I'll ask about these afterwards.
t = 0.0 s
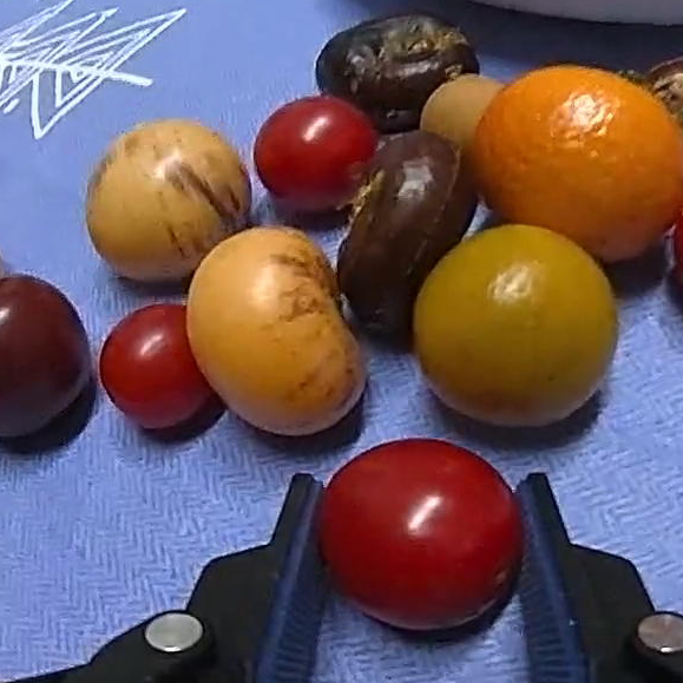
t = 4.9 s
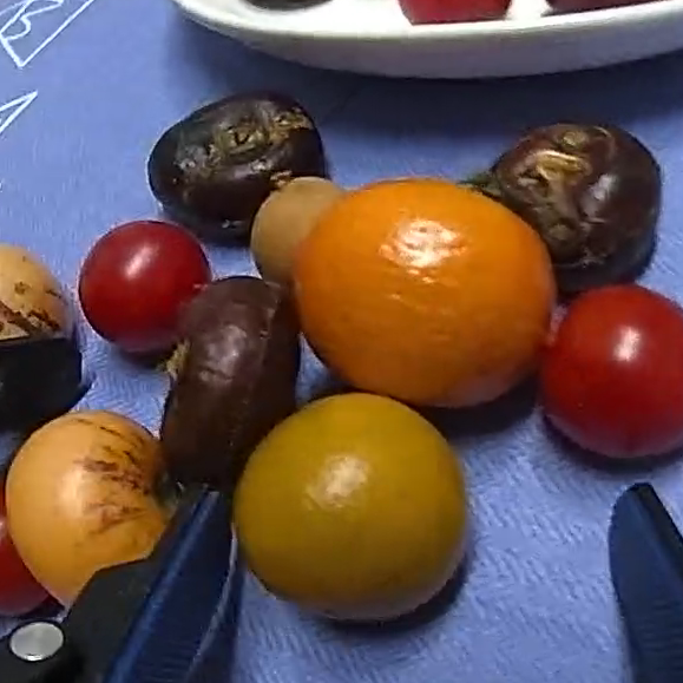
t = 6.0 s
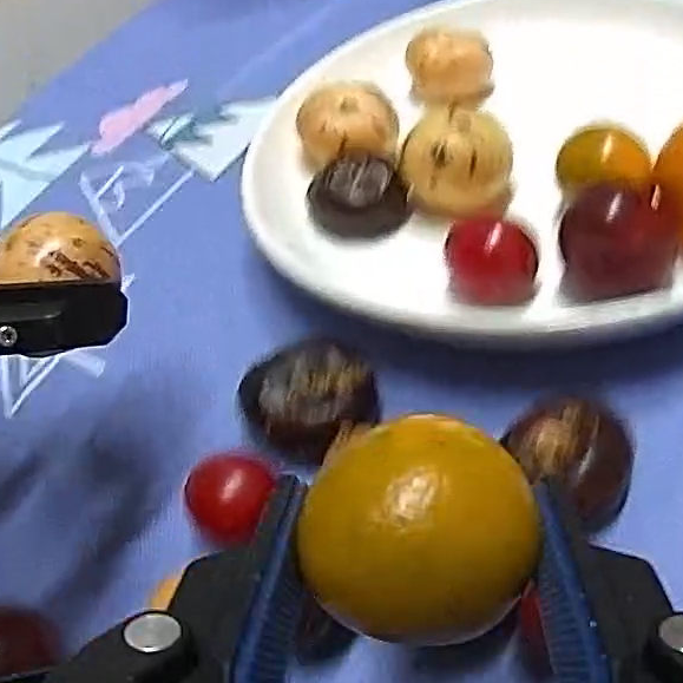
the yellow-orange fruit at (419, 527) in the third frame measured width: 37 mm
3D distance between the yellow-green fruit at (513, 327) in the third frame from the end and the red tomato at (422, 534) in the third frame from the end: 38 mm
